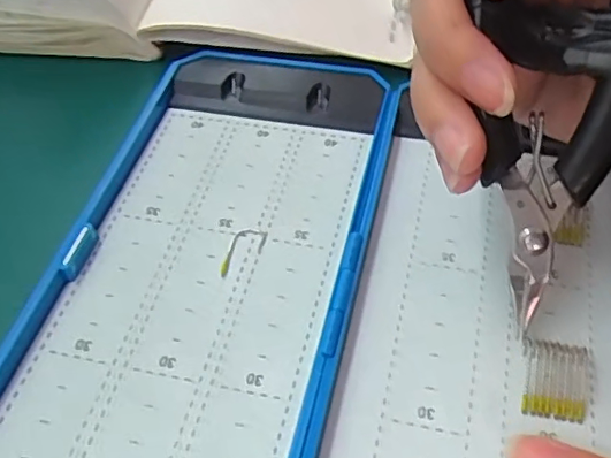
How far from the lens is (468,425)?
16.5 cm

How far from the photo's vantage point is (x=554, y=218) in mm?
169

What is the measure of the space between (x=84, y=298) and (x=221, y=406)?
0.188 ft

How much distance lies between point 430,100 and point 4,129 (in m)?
0.23

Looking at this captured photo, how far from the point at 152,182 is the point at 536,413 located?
0.14 metres

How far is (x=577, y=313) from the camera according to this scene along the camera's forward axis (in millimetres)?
183

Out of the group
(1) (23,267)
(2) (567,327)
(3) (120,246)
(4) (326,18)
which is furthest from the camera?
(1) (23,267)

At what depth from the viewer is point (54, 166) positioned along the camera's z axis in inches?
12.67

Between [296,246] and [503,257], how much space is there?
0.07m

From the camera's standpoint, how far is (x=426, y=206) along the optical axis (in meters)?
0.21

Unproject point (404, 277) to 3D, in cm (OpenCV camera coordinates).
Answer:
(3.0, 1.5, 19.4)

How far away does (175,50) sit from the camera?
0.27m

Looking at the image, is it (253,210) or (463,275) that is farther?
(253,210)

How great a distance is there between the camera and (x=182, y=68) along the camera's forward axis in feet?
0.84

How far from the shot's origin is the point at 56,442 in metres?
0.17

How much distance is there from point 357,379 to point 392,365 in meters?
0.01

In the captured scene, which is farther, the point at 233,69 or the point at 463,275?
the point at 233,69

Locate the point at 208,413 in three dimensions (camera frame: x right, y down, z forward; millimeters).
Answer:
(-26, 49, 172)

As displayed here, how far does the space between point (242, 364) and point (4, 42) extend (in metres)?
0.19

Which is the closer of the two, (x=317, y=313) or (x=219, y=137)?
(x=317, y=313)

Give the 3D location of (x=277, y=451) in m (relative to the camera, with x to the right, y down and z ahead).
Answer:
(-0.007, 0.057, 0.164)

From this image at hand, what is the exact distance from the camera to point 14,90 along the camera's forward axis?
298 millimetres

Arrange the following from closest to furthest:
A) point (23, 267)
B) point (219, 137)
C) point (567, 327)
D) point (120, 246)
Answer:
point (567, 327)
point (120, 246)
point (219, 137)
point (23, 267)
